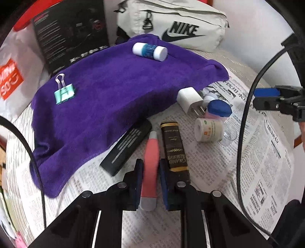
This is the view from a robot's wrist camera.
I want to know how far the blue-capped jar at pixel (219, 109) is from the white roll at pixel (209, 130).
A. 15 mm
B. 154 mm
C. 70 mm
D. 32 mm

D.

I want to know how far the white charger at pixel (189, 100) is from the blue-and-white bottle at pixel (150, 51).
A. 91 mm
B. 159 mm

B.

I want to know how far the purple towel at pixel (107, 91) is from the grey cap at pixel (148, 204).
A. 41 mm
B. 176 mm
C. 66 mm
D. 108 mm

B.

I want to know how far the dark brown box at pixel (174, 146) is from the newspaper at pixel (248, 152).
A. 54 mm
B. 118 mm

B.

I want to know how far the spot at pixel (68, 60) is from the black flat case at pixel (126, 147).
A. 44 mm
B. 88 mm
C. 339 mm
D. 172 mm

C.

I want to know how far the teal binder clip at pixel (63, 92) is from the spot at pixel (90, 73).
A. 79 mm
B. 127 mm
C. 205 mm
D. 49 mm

A.

